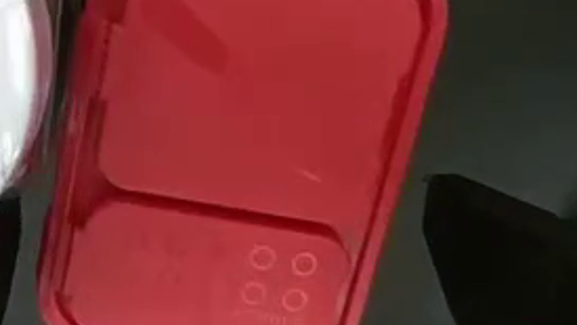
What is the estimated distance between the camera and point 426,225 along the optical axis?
116 millimetres

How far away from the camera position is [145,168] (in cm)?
9.3

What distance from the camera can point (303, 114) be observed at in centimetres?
9.5

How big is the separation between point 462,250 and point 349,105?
2.6 centimetres

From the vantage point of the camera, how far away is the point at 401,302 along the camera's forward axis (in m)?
0.202

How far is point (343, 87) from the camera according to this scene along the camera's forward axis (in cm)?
9.6

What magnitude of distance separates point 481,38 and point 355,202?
0.098 meters

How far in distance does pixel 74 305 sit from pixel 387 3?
61 mm

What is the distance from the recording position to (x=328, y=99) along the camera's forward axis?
96mm

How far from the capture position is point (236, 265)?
9.9cm

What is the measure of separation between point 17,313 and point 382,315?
100mm

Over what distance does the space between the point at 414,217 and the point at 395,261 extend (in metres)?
0.013

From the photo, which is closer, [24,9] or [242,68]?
[24,9]

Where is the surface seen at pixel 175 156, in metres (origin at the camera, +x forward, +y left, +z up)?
(0.093, 0.016, 0.001)

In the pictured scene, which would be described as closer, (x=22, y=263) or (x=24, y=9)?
(x=24, y=9)

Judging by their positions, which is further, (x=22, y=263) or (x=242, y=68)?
(x=22, y=263)

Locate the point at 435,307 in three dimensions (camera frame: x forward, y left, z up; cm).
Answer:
(20.4, -3.9, -4.0)

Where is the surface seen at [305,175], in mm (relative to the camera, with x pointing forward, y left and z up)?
(98, -2, -2)

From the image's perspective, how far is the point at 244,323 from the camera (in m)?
0.103

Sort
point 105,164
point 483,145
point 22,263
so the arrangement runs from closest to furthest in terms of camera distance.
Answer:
point 105,164
point 22,263
point 483,145

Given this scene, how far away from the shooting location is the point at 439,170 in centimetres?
19.2

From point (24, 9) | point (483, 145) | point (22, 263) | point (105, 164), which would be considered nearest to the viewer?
point (24, 9)
